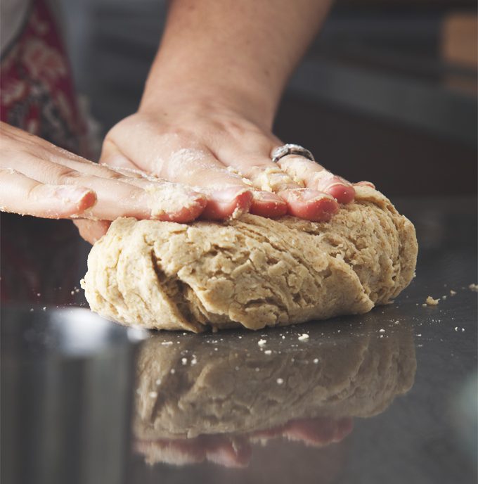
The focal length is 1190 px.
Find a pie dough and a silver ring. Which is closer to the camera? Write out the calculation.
Pie dough: at (253, 268), depth ≈ 56.5 cm
Silver ring: at (290, 151), depth ≈ 66.1 cm
Compare the depths: 56.5 < 66.1
Closer to the camera: pie dough
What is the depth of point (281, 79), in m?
0.780
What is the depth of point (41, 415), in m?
0.482
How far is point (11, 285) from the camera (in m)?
0.642
